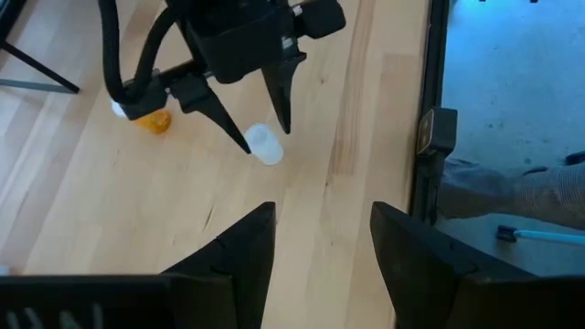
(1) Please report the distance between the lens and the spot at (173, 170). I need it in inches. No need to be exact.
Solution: 16 inches.
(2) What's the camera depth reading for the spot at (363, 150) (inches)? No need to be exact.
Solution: 15 inches.
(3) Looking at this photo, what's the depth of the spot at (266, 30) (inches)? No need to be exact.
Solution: 7 inches.
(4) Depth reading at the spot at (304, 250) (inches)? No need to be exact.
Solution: 14 inches.
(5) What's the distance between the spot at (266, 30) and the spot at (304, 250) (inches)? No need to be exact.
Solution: 10 inches.
